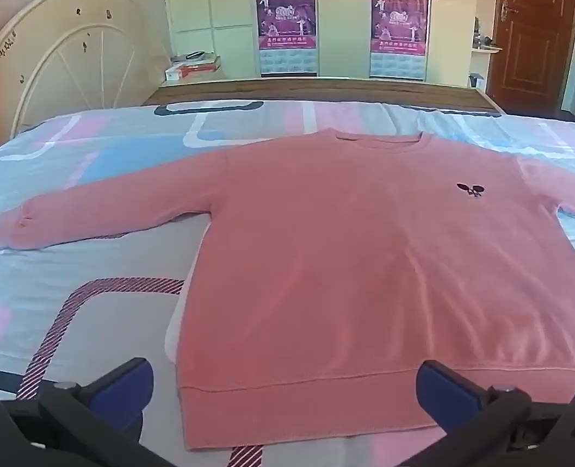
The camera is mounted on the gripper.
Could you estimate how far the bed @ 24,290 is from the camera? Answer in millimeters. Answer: 420 millimeters.
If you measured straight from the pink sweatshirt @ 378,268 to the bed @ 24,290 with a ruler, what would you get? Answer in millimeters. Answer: 428 millimeters.
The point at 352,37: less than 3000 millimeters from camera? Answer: Yes.
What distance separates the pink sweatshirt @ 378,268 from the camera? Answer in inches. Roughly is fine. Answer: 17 inches.
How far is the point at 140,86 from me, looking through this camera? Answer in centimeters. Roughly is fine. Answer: 202 centimeters.
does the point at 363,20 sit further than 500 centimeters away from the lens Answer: No.
